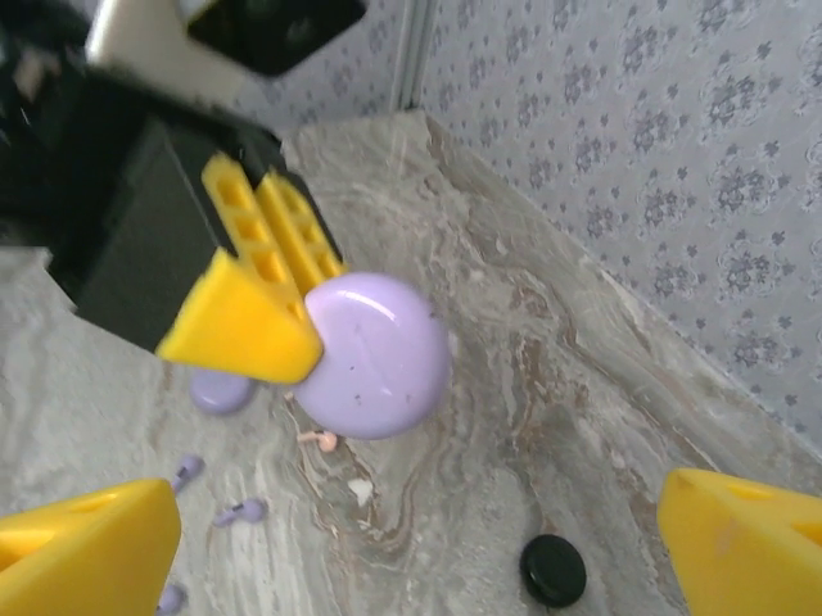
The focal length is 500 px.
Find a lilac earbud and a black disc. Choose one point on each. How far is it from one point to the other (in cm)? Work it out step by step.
Lilac earbud: at (252, 510), depth ~ 36.3 cm
Black disc: at (552, 567), depth ~ 36.2 cm
Gap across the image ~ 22.3 cm
Depth gap = 36.3 - 36.2 = 0.1 cm
Total distance = sqrt(gap across the image**2 + depth gap**2) = sqrt(22.3**2 + 0.1**2) = 22.3 cm
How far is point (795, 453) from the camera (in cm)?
49.6
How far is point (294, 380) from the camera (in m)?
0.139
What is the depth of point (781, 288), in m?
0.499
